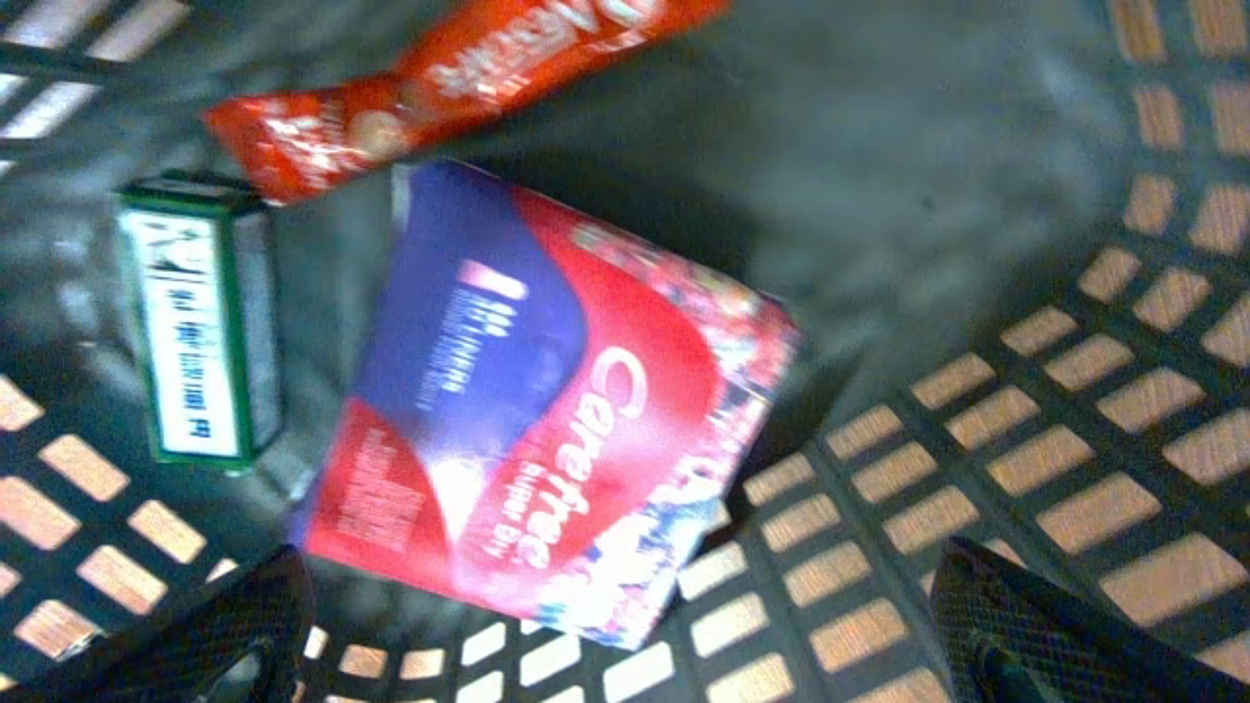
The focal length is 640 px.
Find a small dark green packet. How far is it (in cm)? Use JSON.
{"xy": [192, 221], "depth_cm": 18.9}
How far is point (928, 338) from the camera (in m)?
0.239
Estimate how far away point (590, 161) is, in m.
0.210
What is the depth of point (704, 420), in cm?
18.7
